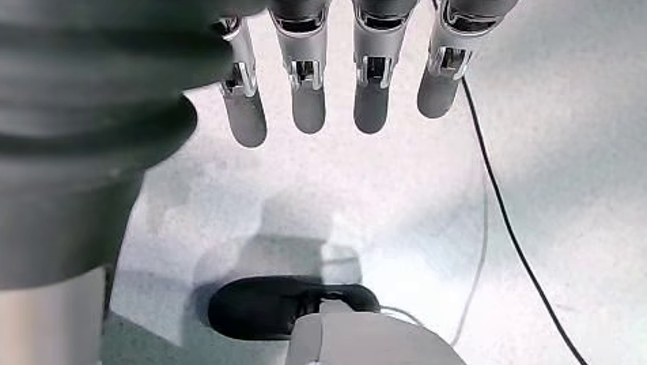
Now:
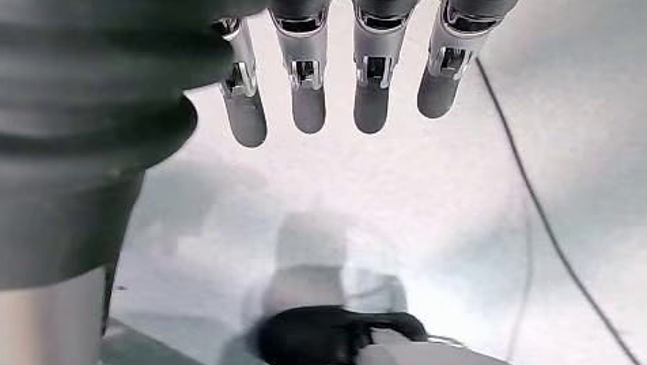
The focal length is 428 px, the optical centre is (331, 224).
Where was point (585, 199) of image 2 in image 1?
[542, 178]
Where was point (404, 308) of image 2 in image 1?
[357, 280]
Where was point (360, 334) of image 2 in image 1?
[307, 304]
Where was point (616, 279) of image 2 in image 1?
[567, 259]
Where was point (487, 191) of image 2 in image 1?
[447, 166]
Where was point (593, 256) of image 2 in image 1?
[546, 235]
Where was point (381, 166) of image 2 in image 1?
[341, 136]
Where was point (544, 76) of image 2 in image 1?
[511, 50]
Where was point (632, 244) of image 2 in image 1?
[585, 224]
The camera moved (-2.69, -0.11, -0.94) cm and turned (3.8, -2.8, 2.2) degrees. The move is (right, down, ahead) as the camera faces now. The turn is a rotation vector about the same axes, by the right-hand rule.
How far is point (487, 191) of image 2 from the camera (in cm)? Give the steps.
Match in image 1: (447, 166)
Lens distortion: small
With the camera's turn undone = (447, 166) rotated by (-3.8, 2.8, -2.2) degrees = (467, 189)
Parallax in x = 467 - 487 = -20 px
Pixels from centre = 467 - 331 = 136 px
Depth = (focal length × move right - pixels from centre × move ahead) / parallax = (428 × (-2.69) - 136 × (-0.94)) / (-20) = (-1151.32 - (-127.84)) / (-20) = -1023.48 / (-20) = 51.2 cm
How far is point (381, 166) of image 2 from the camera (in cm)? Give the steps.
Match in image 1: (341, 136)
Lens distortion: small
With the camera's turn undone = (341, 136) rotated by (-3.8, 2.8, -2.2) degrees = (359, 164)
Parallax in x = 359 - 381 = -22 px
Pixels from centre = 359 - 331 = 28 px
Depth = (focal length × move right - pixels from centre × move ahead) / parallax = (428 × (-2.69) - 28 × (-0.94)) / (-22) = (-1151.32 - (-26.32)) / (-22) = -1125 / (-22) = 51.1 cm
